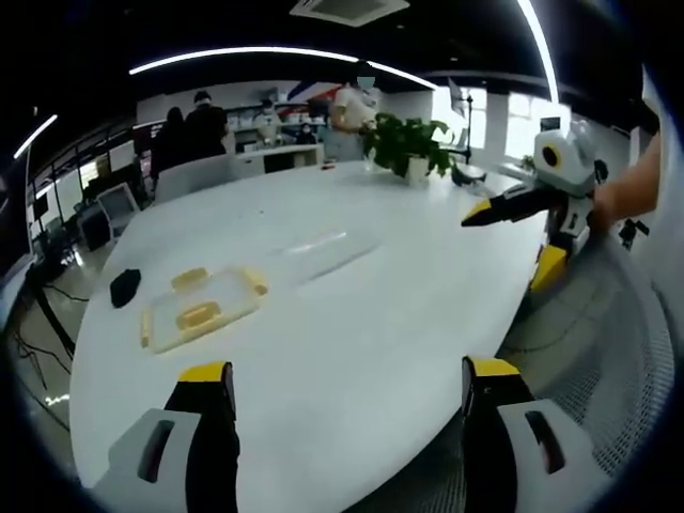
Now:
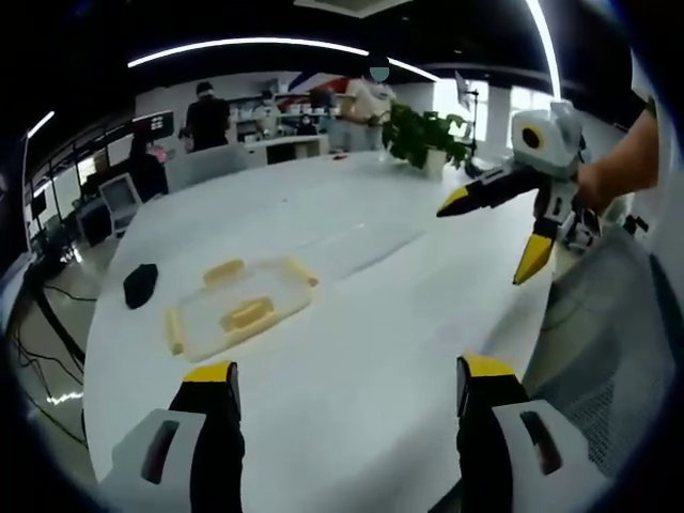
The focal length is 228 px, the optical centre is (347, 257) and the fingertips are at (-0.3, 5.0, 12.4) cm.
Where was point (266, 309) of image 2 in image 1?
[213, 312]
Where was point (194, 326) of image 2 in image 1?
[160, 325]
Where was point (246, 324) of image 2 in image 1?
[196, 324]
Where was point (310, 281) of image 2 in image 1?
[258, 289]
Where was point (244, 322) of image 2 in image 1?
[195, 322]
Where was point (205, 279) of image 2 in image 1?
[173, 284]
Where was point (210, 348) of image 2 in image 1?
[168, 343]
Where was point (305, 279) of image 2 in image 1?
[253, 287]
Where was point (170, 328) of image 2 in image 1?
[141, 325]
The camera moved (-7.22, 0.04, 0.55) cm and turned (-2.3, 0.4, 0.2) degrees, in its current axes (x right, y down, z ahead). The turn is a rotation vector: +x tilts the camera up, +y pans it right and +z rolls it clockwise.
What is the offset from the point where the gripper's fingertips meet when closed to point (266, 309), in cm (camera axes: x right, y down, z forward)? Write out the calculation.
In image 1: (213, 312)
Lens distortion: too large to triangulate
Estimated depth ≈ 22.4 cm
Right of the camera ≈ -8.6 cm
Down from the camera ≈ 5.5 cm
Offset = (right, down, depth) - fingertips = (-8.6, 5.5, 22.4) - (-0.3, 5.0, 12.4) = (-8.3, 0.5, 10.0) cm
Between the fingers? no
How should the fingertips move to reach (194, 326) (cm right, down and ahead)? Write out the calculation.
In image 1: (160, 325)
Lens distortion: too large to triangulate
Estimated depth ≈ 21.9 cm
Right of the camera ≈ -18.6 cm
Down from the camera ≈ 8.4 cm
Offset = (right, down, depth) - fingertips = (-18.6, 8.4, 21.9) - (-0.3, 5.0, 12.4) = (-18.3, 3.4, 9.5) cm
Between the fingers? no
